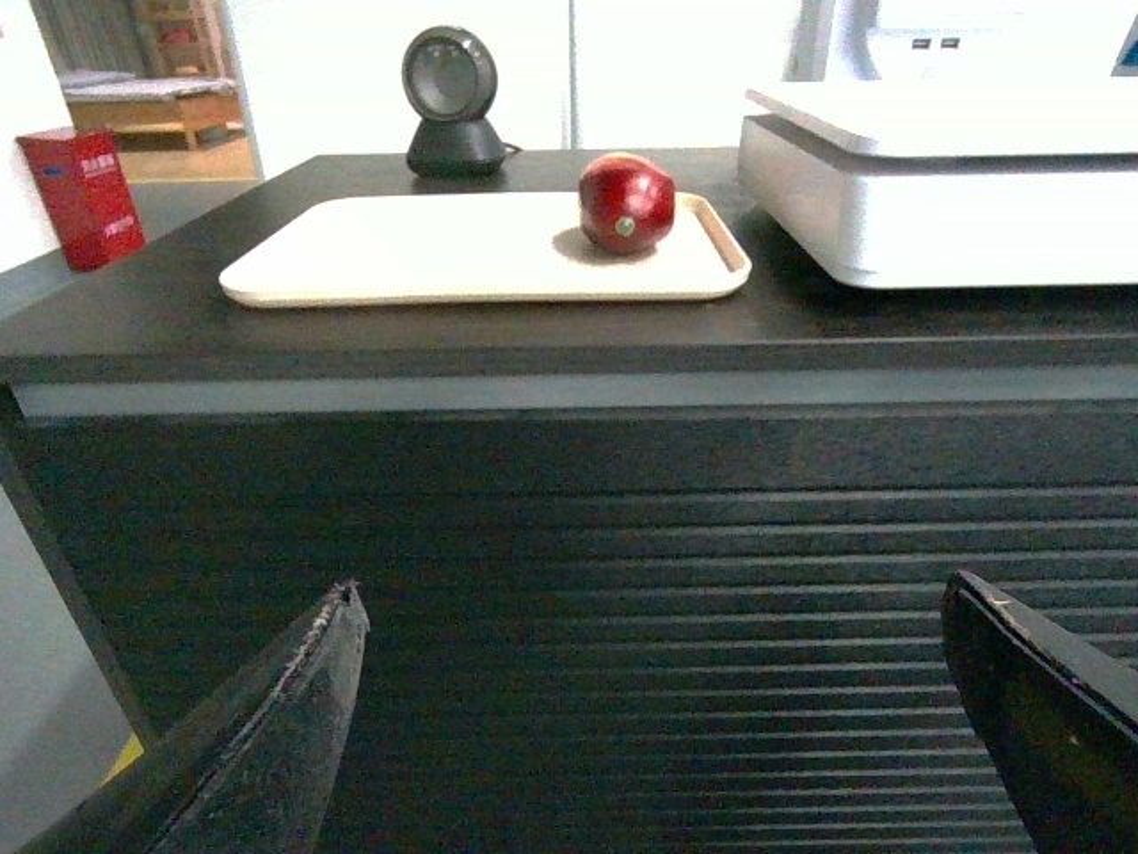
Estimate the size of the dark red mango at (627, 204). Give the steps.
True size ~ 6.4 cm
Opposite edges: (627, 155), (627, 255)
Apparent size = 255 - 155 = 100 px
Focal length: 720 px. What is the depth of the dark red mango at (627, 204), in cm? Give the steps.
Depth = focal length * true size / apparent size = 720 * 6.4 / 100 = 46.1 cm
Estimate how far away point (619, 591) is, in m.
0.409
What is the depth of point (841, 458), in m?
0.367
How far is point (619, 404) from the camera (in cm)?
36.1
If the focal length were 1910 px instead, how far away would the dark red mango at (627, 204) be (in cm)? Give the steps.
Depth = focal length * true size / apparent size = 1910 * 6.4 / 100 = 122.2 cm
